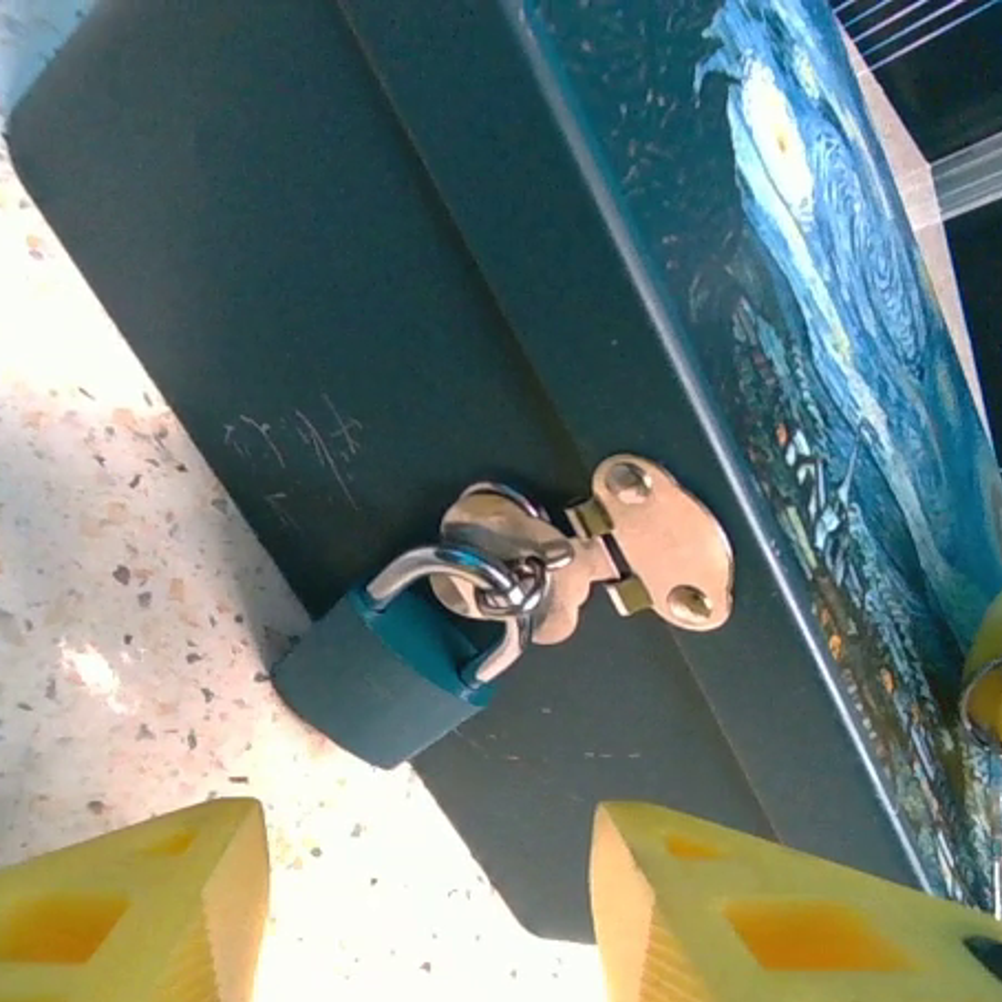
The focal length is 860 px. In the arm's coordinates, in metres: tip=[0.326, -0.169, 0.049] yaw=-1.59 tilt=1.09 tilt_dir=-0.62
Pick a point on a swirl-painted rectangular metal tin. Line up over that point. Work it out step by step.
Swirl-painted rectangular metal tin: pixel (219, 221)
Spot straight below the gripper: (222, 840)
Gap right in the image ≈ -0.028 m
Gap up in the image ≈ 0.070 m
Image right, in the arm's axes = (cos(yaw), sin(yaw)) = (cos(-1.59), sin(-1.59)) = (-0.019, -1.000)
Image up, in the arm's axes = (-sin(yaw), cos(yaw)) = (1.000, -0.019)
Move = gap right × image right + gap up × image up = -0.028 × (-0.019, -1.000) + 0.070 × (1.000, -0.019) = (0.071, 0.027) m
New position = tip + move = (0.326, -0.169) + (0.071, 0.027) = (0.397, -0.142) m
Distance to move = √(0.071² + 0.027²) = 0.076 m
Lined up already (within 0.02 m)? 0.076 ≥ 0.02, so no
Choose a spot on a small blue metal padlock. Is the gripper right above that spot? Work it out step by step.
Small blue metal padlock: pixel (387, 683)
Spot straight below the gripper: (222, 840)
Gap right in the image ≈ 0.009 m
Gap up in the image ≈ 0.021 m
Image right, in the arm's axes = (cos(yaw), sin(yaw)) = (cos(-1.59), sin(-1.59)) = (-0.019, -1.000)
Image up, in the arm's axes = (-sin(yaw), cos(yaw)) = (1.000, -0.019)
Move = gap right × image right + gap up × image up = 0.009 × (-0.019, -1.000) + 0.021 × (1.000, -0.019) = (0.021, -0.009) m
New position = tip + move = (0.326, -0.169) + (0.021, -0.009) = (0.347, -0.178) m
Distance to move = √(0.021² + (-0.009)²) = 0.023 m
Lined up (within 0.02 m)? 0.023 ≥ 0.02, so no
